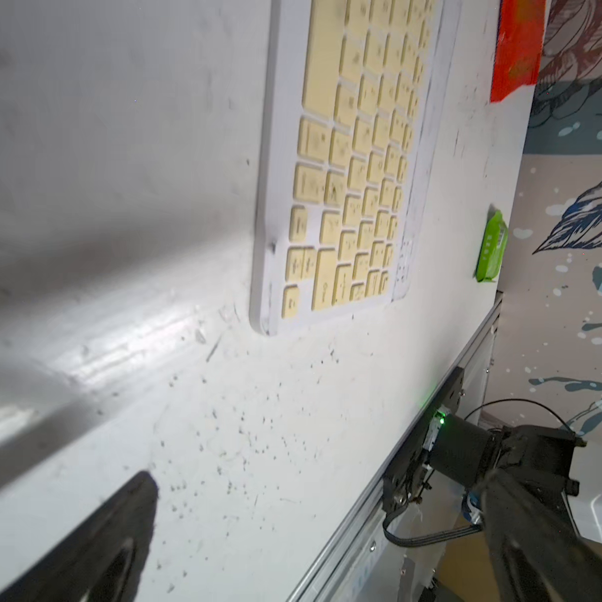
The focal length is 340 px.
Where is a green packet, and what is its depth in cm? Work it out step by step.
Pixel: (495, 235)
Edge pixels: (485, 281), (501, 211)
Size in pixels = √((501 − 485)² + (281 − 211)²) = 72 px
True size ≈ 8.2 cm
Distance = focal length × true size / size in pixels = 340 × 8.2 / 72 = 38.7 cm
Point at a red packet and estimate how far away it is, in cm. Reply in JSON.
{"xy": [515, 30], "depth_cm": 28.6}
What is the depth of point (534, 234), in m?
0.539
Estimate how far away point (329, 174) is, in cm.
16.1
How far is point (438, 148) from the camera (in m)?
0.250
